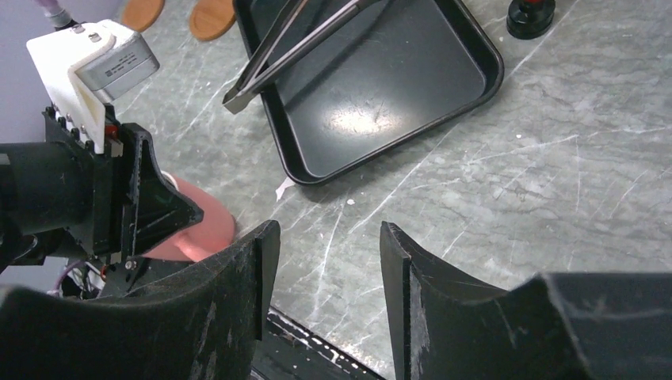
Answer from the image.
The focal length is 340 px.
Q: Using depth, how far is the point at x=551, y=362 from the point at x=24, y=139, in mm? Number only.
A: 822
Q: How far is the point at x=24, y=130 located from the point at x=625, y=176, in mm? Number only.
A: 857
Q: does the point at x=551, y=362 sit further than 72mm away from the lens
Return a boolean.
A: false
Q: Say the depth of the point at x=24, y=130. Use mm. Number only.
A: 598
